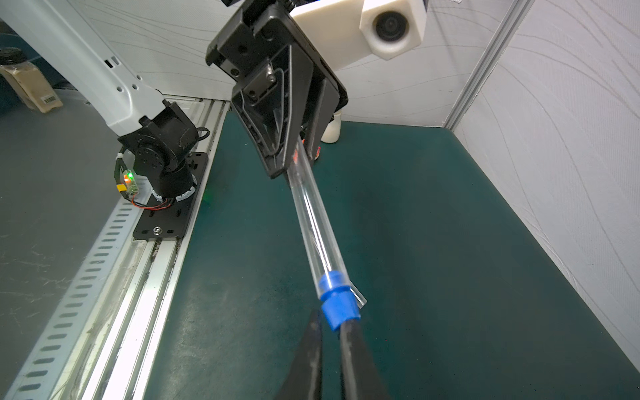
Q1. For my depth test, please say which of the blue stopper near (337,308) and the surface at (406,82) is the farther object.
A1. The surface at (406,82).

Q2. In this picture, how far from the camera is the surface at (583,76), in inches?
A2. Approximately 17.6 in.

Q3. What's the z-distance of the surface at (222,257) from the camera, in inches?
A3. Approximately 14.4 in.

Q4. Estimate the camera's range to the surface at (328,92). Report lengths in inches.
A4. Approximately 7.1 in.

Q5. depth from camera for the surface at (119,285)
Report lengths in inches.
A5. Approximately 12.4 in.

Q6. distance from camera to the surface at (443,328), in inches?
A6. Approximately 14.1 in.

